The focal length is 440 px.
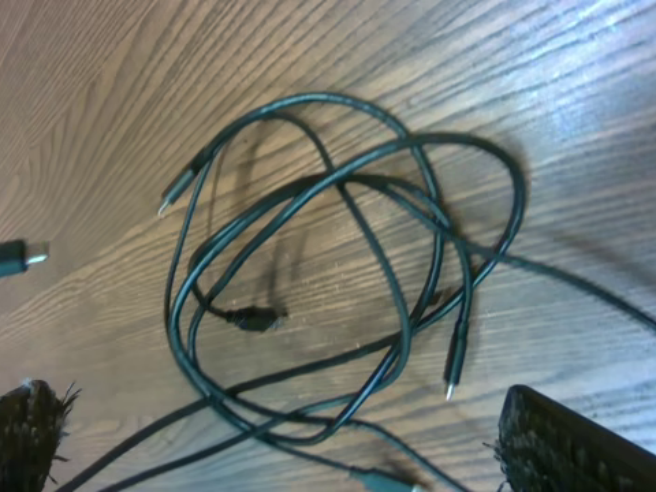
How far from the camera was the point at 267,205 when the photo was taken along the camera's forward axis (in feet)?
0.858

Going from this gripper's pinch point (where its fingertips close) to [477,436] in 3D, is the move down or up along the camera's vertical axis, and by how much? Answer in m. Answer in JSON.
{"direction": "down", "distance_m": 0.069}

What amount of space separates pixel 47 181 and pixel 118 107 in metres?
0.150

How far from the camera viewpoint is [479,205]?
215 millimetres

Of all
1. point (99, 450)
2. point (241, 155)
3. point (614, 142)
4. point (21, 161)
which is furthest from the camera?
point (99, 450)

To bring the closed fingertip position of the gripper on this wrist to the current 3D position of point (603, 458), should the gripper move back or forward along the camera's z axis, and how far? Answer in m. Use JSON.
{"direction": "back", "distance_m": 0.026}

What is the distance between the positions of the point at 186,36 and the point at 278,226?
0.453 ft

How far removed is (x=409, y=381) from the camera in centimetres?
26.1

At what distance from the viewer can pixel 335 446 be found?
0.305 metres

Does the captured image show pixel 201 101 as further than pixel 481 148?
Yes

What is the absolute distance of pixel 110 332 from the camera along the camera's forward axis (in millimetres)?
423

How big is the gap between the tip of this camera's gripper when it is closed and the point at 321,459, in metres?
0.249

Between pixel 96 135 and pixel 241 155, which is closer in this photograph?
pixel 241 155

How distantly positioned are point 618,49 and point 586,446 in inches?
6.36

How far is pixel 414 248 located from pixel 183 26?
20.1 cm

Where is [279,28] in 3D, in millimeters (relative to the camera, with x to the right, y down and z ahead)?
(-27, -120, 242)

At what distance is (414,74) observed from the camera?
0.700 feet

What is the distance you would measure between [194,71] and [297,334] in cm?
18.5

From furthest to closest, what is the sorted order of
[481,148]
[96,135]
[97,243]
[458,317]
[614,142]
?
1. [97,243]
2. [96,135]
3. [458,317]
4. [481,148]
5. [614,142]

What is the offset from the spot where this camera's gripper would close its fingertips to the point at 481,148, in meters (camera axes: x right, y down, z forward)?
(0.078, -0.079, 0.112)

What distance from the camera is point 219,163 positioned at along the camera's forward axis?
0.952ft

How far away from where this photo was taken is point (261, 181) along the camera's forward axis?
0.905 feet

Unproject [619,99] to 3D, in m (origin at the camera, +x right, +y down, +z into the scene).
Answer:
(0.111, -0.056, 0.179)

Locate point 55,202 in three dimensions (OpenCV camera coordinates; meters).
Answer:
(-0.270, -0.043, 0.414)

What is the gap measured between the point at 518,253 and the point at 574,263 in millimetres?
22

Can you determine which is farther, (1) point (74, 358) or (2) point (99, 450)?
(2) point (99, 450)

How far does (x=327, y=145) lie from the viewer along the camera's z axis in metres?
0.246
